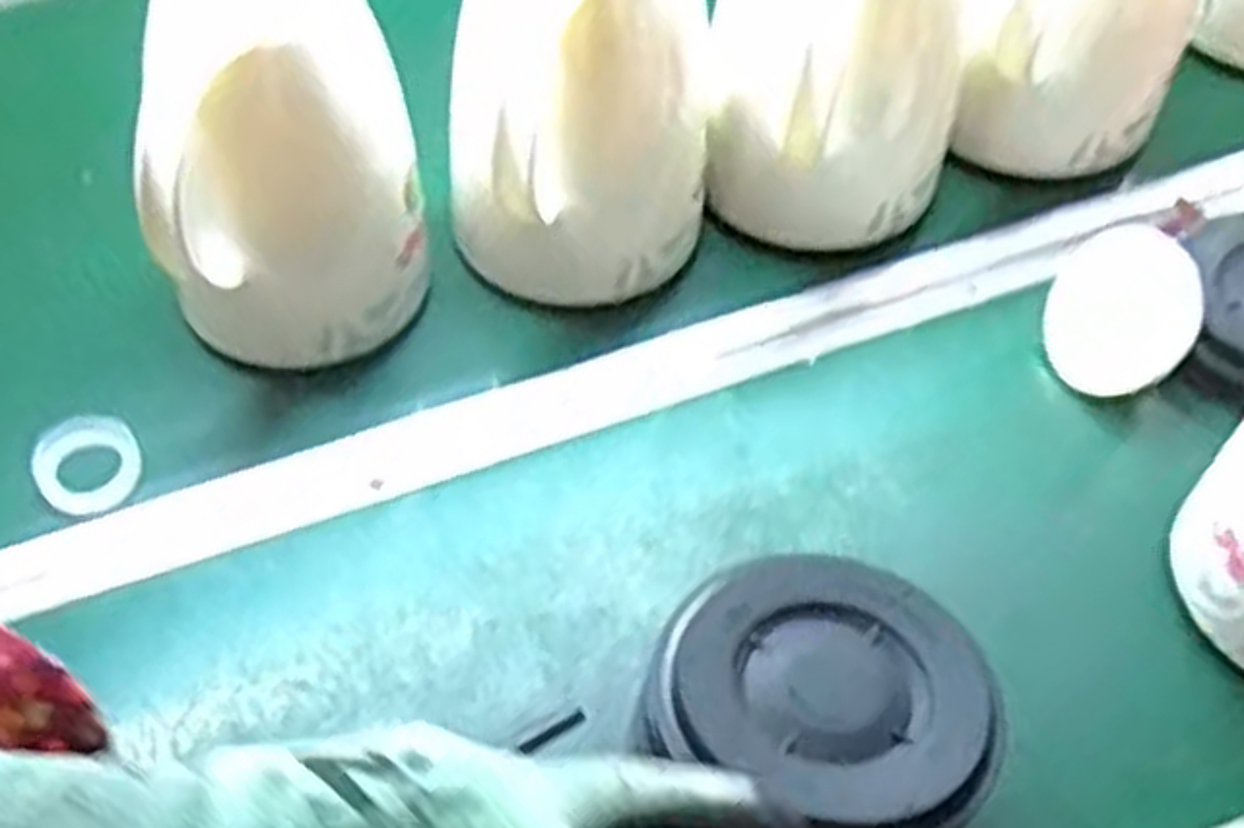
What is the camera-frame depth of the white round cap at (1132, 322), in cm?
75.6
